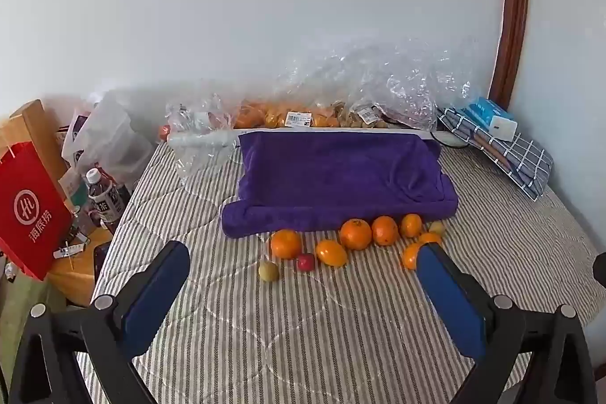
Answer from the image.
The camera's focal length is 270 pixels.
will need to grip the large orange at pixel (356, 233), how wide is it ~0.043 metres.
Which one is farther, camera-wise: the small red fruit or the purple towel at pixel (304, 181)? The purple towel.
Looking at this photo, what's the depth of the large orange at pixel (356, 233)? ~0.343 metres.
